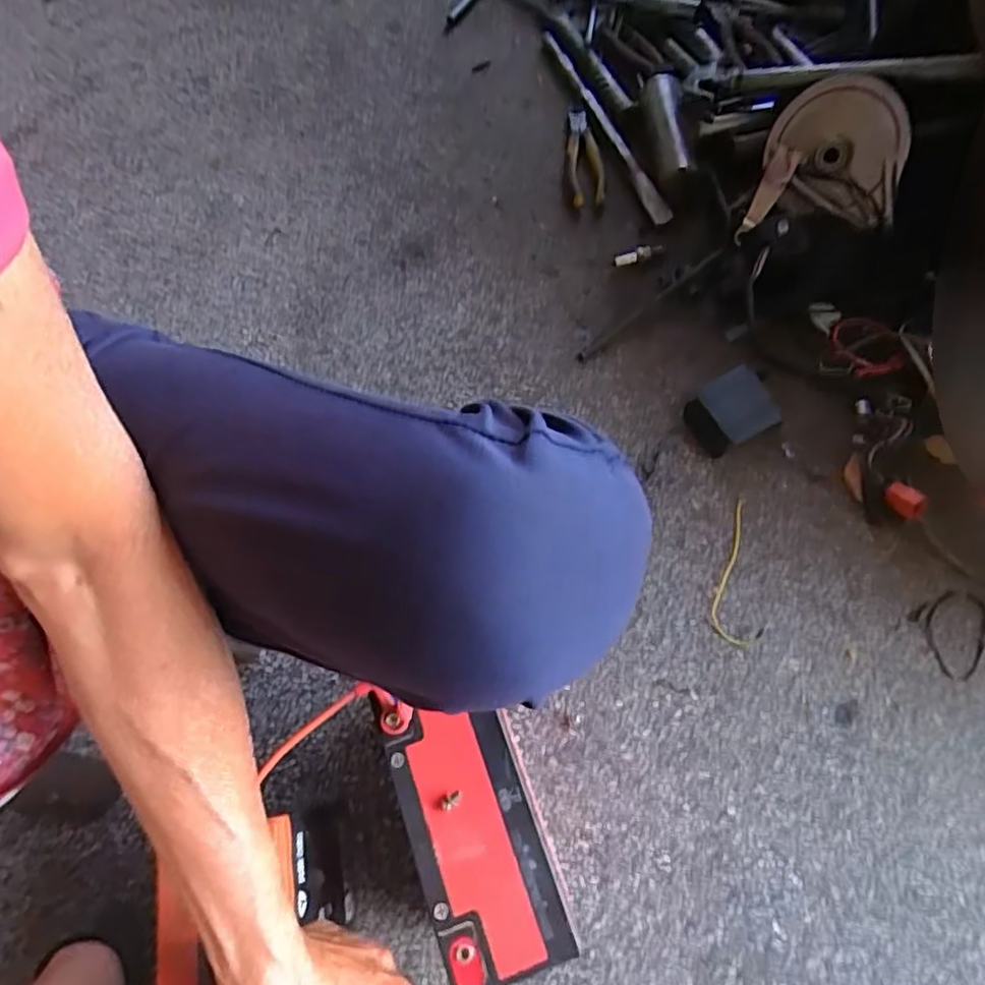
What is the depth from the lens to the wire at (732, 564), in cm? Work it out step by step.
Edge pixels: (736, 502), (747, 649)
Real span across the view ≈ 13.5 cm
Span in the image = sqrt((747 - 736)^2 + (649 - 502)^2) = 147 px
Focal length ≈ 660 px
Distance = focal length * real span / span in the image = 660 * 13.5 / 147 = 60.6 cm
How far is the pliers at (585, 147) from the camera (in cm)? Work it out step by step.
Edge pixels: (571, 108), (580, 209)
Real span across the view ≈ 12.1 cm
Span in the image = sqrt((580 - 571)^2 + (209 - 108)^2) = 101 px
Distance = focal length * real span / span in the image = 660 * 12.1 / 101 = 79.1 cm
